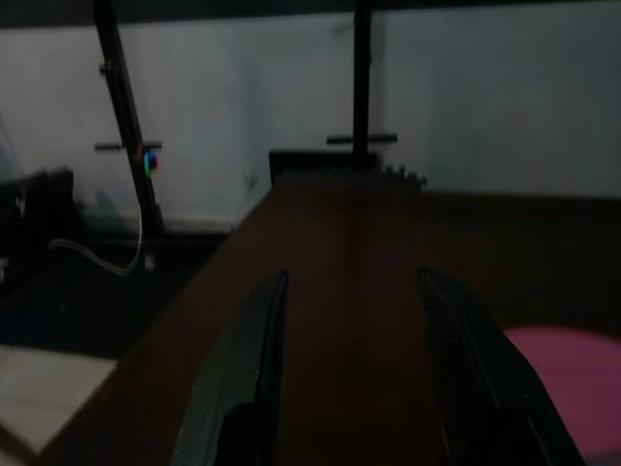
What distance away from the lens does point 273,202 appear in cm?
65.6

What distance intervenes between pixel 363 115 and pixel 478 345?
142.2 centimetres

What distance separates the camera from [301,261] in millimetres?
485

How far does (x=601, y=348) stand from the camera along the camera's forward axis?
1.077ft

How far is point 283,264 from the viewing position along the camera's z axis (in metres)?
0.479

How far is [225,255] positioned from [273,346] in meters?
0.433

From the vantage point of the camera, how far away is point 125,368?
34.0 centimetres

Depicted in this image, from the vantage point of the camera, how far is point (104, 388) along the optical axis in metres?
0.322

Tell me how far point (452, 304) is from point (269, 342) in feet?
0.132

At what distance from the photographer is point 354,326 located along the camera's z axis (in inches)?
14.58

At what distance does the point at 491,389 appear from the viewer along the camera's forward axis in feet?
0.227

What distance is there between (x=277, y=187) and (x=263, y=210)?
0.321 feet

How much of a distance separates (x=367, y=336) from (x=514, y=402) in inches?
11.70

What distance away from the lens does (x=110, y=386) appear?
1.062 feet

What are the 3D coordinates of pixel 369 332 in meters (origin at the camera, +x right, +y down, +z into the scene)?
(0.052, 0.089, 0.362)

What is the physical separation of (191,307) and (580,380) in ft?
1.110

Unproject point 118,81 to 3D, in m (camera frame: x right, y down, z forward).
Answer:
(-0.686, -0.543, 1.445)

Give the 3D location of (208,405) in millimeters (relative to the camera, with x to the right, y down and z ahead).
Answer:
(-17, 28, 67)
